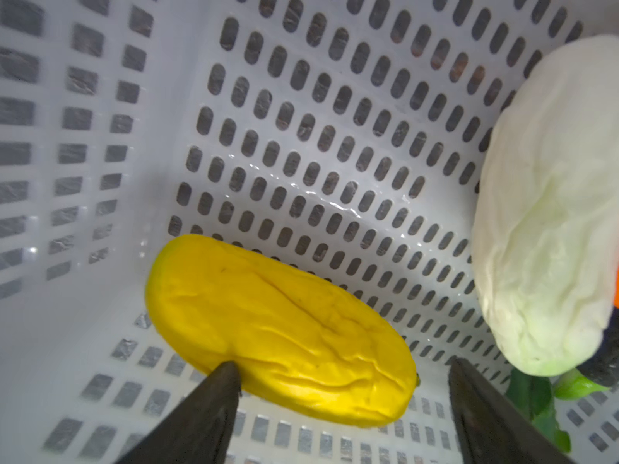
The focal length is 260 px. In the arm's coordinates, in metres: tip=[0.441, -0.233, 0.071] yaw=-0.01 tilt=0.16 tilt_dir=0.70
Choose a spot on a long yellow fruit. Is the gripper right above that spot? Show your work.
Long yellow fruit: pixel (235, 306)
Going straight down, the gripper lands at: (336, 377)
Gap right in the picture ≈ -0.034 m
Gap up in the picture ≈ 0.025 m
Picture right, in the arm's axes = (cos(yaw), sin(yaw)) = (cos(-0.01), sin(-0.01)) = (1.000, -0.010)
Picture up, in the arm's axes = (-sin(yaw), cos(yaw)) = (0.010, 1.000)
Move = gap right × picture right + gap up × picture up = -0.034 × (1.000, -0.010) + 0.025 × (0.010, 1.000) = (-0.034, 0.025) m
New position = tip + move = (0.441, -0.233) + (-0.034, 0.025) = (0.407, -0.208) m
Distance to move = √((-0.034)² + 0.025²) = 0.042 m
Lined up (within 0.02 m)? 0.042 ≥ 0.02, so no
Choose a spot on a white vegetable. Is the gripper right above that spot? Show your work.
White vegetable: pixel (575, 137)
Going straight down, the gripper lands at: (336, 377)
Gap right in the picture ≈ 0.071 m
Gap up in the picture ≈ 0.077 m
Picture right, in the arm's axes = (cos(yaw), sin(yaw)) = (cos(-0.01), sin(-0.01)) = (1.000, -0.010)
Picture up, in the arm's axes = (-sin(yaw), cos(yaw)) = (0.010, 1.000)
Move = gap right × picture right + gap up × picture up = 0.071 × (1.000, -0.010) + 0.077 × (0.010, 1.000) = (0.072, 0.076) m
New position = tip + move = (0.441, -0.233) + (0.072, 0.076) = (0.513, -0.157) m
Distance to move = √(0.072² + 0.076²) = 0.105 m
Lined up (within 0.02 m)? 0.105 ≥ 0.02, so no
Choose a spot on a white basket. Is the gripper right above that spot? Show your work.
White basket: pixel (88, 94)
Going straight down, the gripper lands at: (336, 377)
Gap right in the picture ≈ -0.074 m
Gap up in the picture ≈ 0.088 m
Picture right, in the arm's axes = (cos(yaw), sin(yaw)) = (cos(-0.01), sin(-0.01)) = (1.000, -0.010)
Picture up, in the arm's axes = (-sin(yaw), cos(yaw)) = (0.010, 1.000)
Move = gap right × picture right + gap up × picture up = -0.074 × (1.000, -0.010) + 0.088 × (0.010, 1.000) = (-0.073, 0.089) m
New position = tip + move = (0.441, -0.233) + (-0.073, 0.089) = (0.368, -0.144) m
Distance to move = √((-0.073)² + 0.089²) = 0.115 m
Lined up (within 0.02 m)? 0.115 ≥ 0.02, so no
